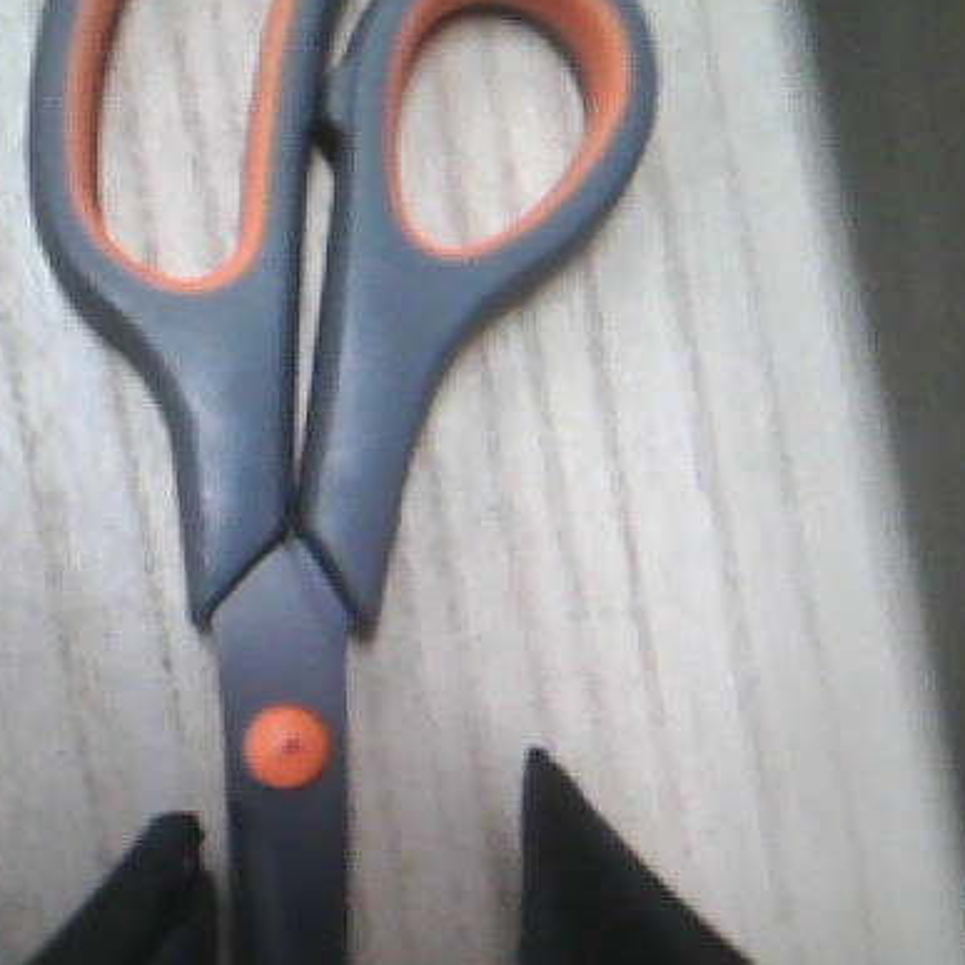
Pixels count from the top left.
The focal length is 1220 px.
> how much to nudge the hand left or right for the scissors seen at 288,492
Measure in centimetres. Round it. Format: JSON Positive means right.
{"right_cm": -1}
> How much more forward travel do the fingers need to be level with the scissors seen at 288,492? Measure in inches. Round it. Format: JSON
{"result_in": 2}
